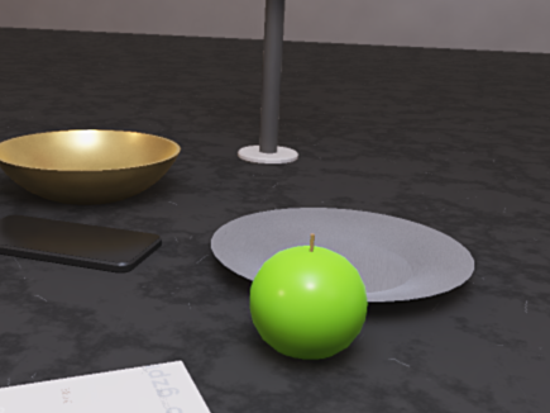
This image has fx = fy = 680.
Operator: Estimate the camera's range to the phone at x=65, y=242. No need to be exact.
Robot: Roughly 52 cm from the viewpoint.
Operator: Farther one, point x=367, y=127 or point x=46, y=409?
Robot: It would be point x=367, y=127.
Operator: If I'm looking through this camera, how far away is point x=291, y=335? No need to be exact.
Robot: The camera is 36 cm from point x=291, y=335.
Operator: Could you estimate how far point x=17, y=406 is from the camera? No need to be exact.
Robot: About 28 cm.
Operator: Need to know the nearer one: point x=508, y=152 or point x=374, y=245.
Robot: Pretty sure it's point x=374, y=245.
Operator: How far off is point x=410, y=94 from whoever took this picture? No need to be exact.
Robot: The depth is 152 cm.
